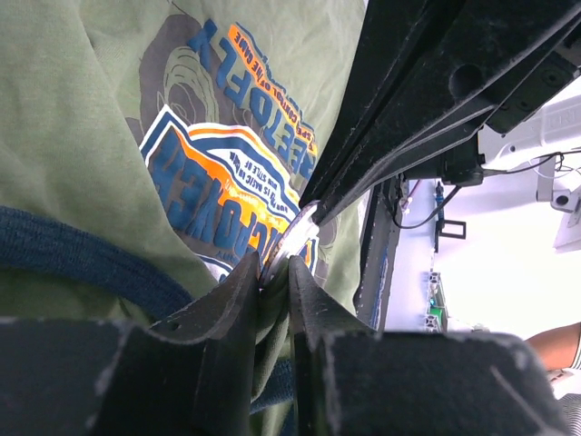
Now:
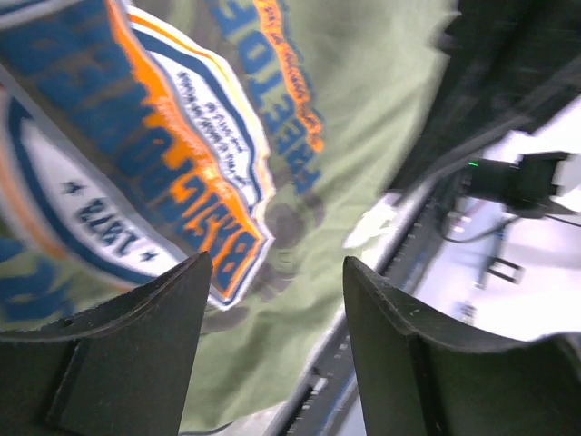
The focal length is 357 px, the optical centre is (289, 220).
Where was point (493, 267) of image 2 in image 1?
[444, 230]
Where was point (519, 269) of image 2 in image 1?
[464, 224]
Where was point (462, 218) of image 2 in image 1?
[407, 200]
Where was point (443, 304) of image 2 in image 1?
[414, 282]
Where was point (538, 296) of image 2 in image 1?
[488, 243]
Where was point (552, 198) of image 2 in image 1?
[483, 166]
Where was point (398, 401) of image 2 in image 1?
on the gripper
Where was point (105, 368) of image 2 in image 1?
on the gripper
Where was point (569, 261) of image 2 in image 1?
[503, 203]
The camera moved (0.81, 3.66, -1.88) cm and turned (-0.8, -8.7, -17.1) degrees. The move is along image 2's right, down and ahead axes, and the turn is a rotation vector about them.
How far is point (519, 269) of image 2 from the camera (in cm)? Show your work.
Same point in image 1: (464, 224)
Lens distortion: small
Without the rotation = (464, 224) rotated by (0.8, 8.7, 17.1) degrees = (527, 284)
Parallax in y = 284 − 269 = 15 px
Pixels from centre = 284 − 220 = 64 px
Depth = (focal length × move down − pixels from centre × move ahead) / parallax = (357 × 3.66 − 64 × (-1.88)) / 15 = (1306.62 − (-120.32)) / 15 = 1426.94 / 15 = 95.1 cm
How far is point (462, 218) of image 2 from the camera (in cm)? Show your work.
Same point in image 1: (407, 200)
Lens distortion: small
Without the rotation = (407, 200) rotated by (0.8, 8.7, 17.1) degrees = (472, 240)
Parallax in y = 240 − 218 = 22 px
Pixels from centre = 240 − 220 = 20 px
Depth = (focal length × move down − pixels from centre × move ahead) / parallax = (357 × 3.66 − 20 × (-1.88)) / 22 = (1306.62 − (-37.6)) / 22 = 1344.22 / 22 = 61.1 cm
